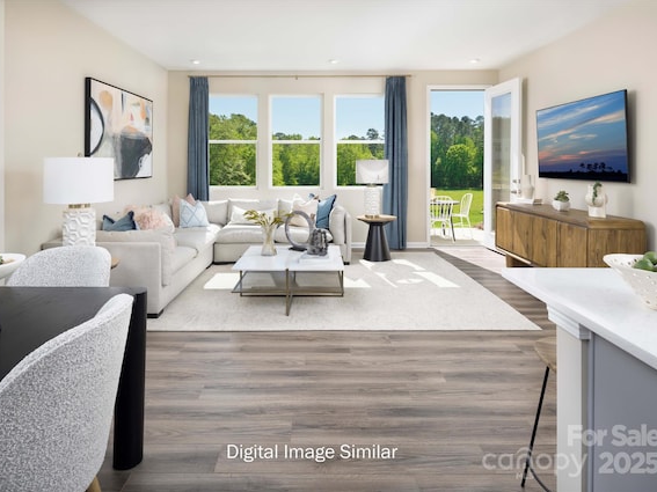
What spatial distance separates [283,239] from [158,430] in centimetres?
440

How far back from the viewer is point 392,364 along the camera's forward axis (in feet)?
10.0

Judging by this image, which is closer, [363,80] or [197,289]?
[197,289]

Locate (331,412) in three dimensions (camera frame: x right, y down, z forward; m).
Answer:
(0.02, 0.79, 2.42)

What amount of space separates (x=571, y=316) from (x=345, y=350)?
6.85 feet

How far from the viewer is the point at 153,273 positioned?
3.95 metres

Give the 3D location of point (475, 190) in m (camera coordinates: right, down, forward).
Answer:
(2.96, -1.12, 10.32)

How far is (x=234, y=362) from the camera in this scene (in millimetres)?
3061

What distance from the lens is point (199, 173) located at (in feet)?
24.7

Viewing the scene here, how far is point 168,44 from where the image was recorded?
19.2 feet

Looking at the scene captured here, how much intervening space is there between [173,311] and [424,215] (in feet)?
15.4

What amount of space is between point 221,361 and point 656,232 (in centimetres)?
366

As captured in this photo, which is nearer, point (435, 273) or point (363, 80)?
point (435, 273)

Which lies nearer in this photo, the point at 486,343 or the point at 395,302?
the point at 486,343

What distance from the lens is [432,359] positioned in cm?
314

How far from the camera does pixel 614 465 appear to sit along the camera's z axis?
3.96ft

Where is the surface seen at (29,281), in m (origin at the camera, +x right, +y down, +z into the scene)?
(-1.18, 0.14, 1.98)

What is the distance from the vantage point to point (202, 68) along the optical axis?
730 centimetres

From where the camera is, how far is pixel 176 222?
22.2 feet

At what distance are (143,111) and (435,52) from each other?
3.71 meters

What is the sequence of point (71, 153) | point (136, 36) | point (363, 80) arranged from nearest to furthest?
1. point (71, 153)
2. point (136, 36)
3. point (363, 80)

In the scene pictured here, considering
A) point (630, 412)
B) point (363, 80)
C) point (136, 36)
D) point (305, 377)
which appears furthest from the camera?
point (363, 80)

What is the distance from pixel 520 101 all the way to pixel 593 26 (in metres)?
1.59
